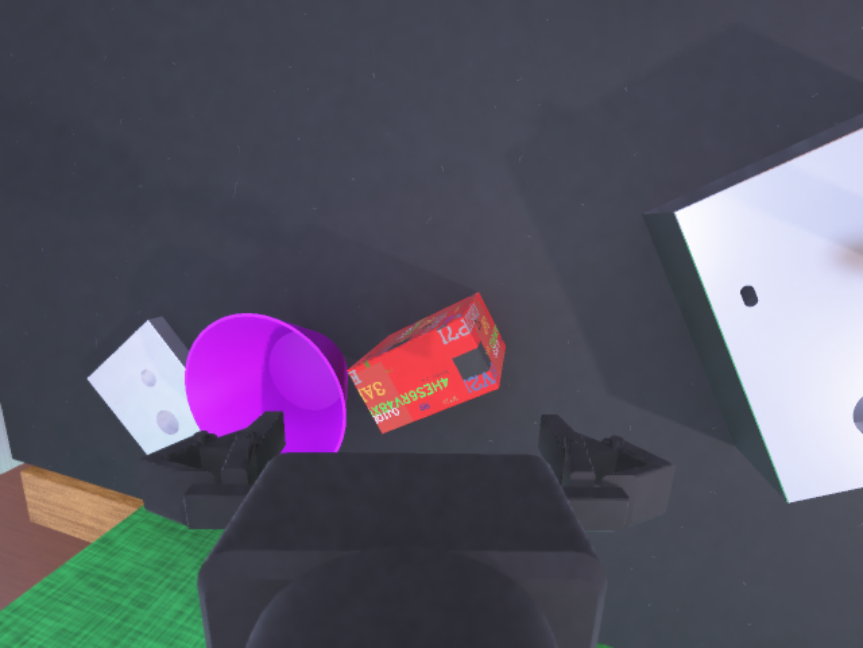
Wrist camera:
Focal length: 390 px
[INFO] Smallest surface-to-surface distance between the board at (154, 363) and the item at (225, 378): 47 mm
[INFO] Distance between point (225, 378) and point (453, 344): 195 mm
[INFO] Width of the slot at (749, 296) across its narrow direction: 6 mm
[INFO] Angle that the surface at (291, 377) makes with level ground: 0 degrees
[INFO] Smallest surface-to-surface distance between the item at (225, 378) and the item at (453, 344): 17 mm
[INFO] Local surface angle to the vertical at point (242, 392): 24 degrees
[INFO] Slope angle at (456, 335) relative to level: 0 degrees
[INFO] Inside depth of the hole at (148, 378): 5 mm
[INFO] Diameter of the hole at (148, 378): 17 mm
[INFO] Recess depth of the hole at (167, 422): 9 mm
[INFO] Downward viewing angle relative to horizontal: 70 degrees
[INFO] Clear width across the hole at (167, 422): 25 mm
